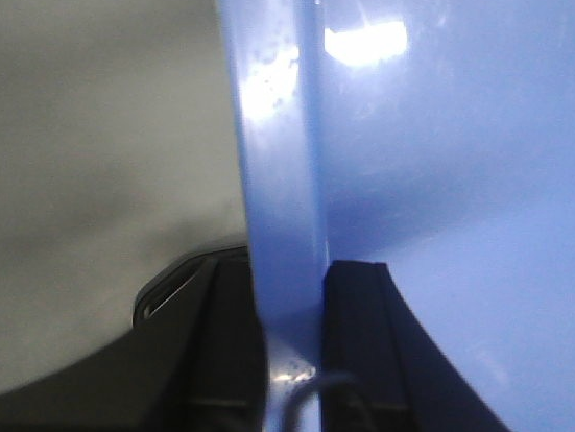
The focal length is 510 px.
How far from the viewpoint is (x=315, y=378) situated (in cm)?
10.1

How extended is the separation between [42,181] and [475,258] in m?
0.908

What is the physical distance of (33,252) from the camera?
944 mm

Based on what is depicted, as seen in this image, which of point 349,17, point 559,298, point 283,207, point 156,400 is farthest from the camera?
point 559,298

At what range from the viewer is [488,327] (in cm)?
16.7

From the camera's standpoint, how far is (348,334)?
0.085m

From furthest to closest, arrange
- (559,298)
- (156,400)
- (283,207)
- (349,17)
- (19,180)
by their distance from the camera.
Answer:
(19,180)
(559,298)
(349,17)
(283,207)
(156,400)

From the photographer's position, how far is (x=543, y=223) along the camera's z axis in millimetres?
153

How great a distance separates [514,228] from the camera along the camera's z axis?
15.1cm

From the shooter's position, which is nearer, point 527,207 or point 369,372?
point 369,372

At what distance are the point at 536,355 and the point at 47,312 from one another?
3.207 ft

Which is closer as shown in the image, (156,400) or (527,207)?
(156,400)

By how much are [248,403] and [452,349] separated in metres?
0.111

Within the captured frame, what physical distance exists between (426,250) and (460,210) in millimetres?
16

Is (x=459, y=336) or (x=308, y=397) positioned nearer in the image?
(x=308, y=397)

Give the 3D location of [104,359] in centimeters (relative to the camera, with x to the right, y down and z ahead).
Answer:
(-2.6, 2.1, 7.6)

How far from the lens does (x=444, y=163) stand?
137mm

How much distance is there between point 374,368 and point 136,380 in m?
0.034

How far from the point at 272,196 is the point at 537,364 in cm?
13.4

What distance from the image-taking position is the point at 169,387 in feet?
0.227

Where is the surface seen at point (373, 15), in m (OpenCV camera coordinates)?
(0.020, -0.047, 0.118)

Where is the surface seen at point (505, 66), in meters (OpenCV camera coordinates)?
(0.056, -0.038, 0.131)

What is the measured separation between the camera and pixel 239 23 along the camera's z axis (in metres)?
0.074
